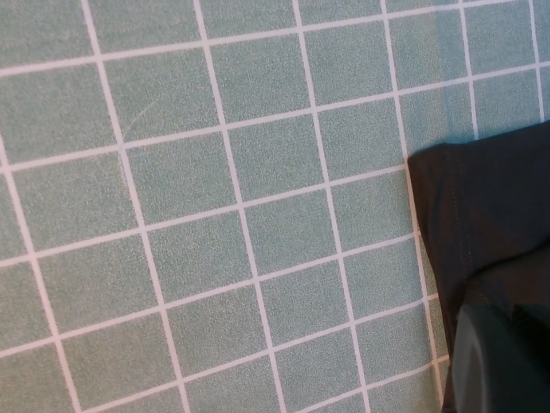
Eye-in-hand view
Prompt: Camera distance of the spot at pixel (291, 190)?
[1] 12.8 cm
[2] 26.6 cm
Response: [2]

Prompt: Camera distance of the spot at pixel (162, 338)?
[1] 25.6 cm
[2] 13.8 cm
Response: [1]

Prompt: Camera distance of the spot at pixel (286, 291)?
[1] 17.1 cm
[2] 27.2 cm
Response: [2]

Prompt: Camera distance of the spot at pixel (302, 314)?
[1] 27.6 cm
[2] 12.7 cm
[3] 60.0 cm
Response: [1]

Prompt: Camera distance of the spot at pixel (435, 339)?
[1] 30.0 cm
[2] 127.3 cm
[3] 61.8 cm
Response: [1]

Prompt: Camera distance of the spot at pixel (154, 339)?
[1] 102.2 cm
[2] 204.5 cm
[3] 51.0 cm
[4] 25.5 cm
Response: [4]

